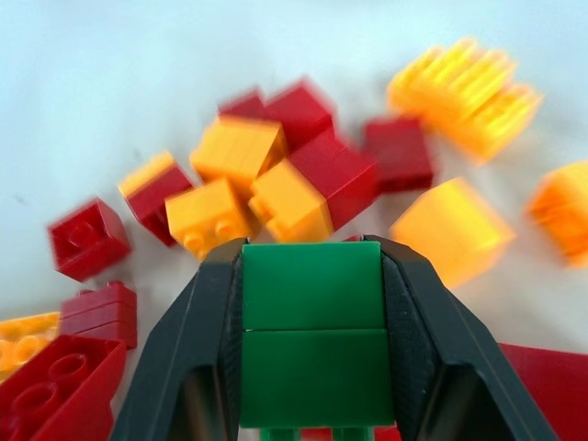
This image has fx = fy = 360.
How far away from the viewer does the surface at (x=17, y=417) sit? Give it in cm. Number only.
9.2

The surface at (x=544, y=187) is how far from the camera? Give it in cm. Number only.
13.8

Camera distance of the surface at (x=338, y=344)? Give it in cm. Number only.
7.7

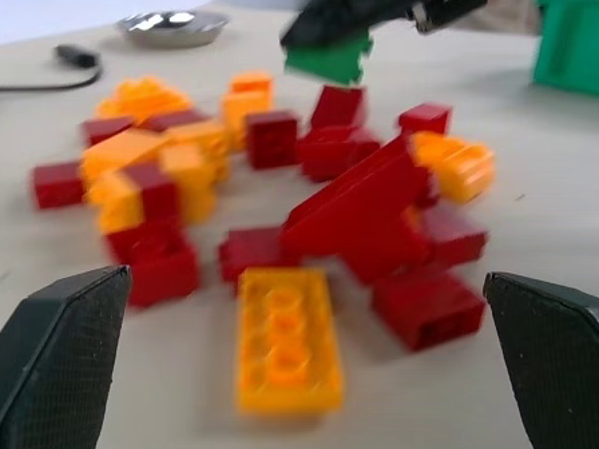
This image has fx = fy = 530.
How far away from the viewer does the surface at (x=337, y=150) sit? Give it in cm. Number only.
33.0

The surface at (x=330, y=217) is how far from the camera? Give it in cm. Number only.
23.0

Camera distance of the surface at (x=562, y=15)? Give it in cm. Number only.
52.1

